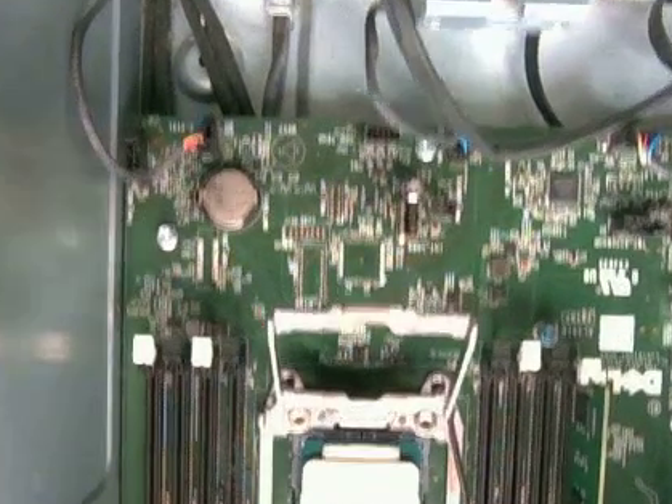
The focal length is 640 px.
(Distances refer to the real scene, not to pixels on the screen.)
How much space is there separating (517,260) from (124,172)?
14.4 cm

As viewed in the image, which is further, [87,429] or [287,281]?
[287,281]

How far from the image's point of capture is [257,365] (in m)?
0.237

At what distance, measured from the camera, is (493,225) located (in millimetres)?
238

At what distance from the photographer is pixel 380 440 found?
231 mm

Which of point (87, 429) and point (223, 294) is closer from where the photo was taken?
point (87, 429)

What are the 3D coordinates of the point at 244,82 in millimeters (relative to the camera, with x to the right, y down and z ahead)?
(-36, -67, 256)

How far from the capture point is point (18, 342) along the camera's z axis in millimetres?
167

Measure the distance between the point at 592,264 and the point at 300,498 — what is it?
0.140 m

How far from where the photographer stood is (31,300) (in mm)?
174

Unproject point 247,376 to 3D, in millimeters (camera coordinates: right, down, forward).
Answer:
(-33, 47, 237)

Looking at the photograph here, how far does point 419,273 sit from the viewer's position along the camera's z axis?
0.238m

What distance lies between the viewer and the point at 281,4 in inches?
9.88

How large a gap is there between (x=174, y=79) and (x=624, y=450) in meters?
0.227

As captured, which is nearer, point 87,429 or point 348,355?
point 87,429

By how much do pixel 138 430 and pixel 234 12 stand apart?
168mm

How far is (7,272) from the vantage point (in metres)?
0.162

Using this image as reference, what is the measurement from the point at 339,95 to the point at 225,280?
0.085 metres

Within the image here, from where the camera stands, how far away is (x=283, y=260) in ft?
0.781

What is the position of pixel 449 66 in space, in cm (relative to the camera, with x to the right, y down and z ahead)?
(4.4, -7.2, 25.3)

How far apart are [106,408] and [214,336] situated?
0.155 ft
